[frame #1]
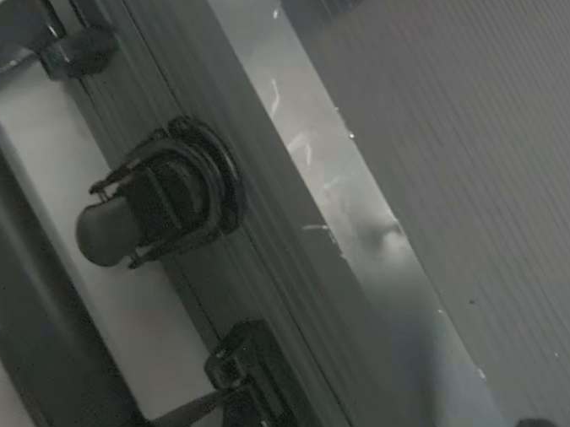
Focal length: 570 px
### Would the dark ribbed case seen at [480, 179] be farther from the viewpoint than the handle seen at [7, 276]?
Yes.

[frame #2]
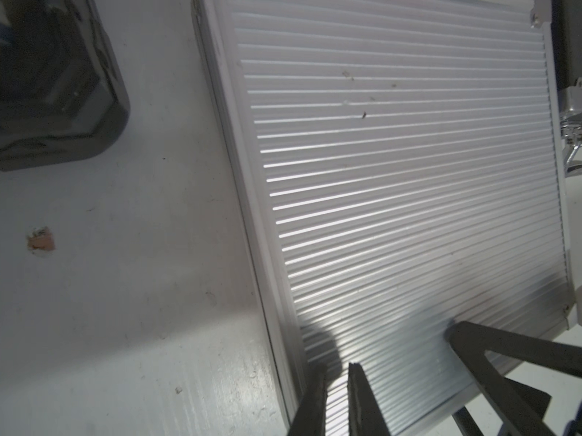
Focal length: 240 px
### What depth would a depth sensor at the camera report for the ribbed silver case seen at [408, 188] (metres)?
Roughly 0.111m.

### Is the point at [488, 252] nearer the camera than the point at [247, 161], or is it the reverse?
The point at [247, 161].

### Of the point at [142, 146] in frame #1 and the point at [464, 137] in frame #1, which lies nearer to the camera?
The point at [142, 146] in frame #1.

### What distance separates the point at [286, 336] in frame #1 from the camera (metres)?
Roughly 0.148m.

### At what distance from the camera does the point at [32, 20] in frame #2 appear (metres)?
Roughly 0.081m.

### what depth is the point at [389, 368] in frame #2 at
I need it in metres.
Roughly 0.105m.

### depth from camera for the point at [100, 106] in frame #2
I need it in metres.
Roughly 0.094m.

